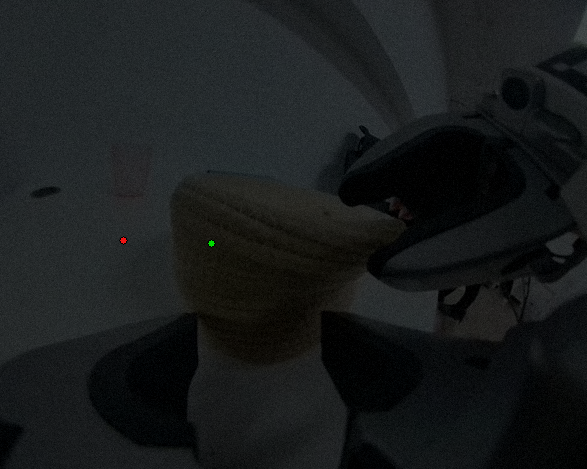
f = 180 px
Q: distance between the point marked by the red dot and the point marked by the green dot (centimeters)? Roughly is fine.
19 cm

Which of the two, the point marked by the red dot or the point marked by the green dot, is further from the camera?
The point marked by the red dot

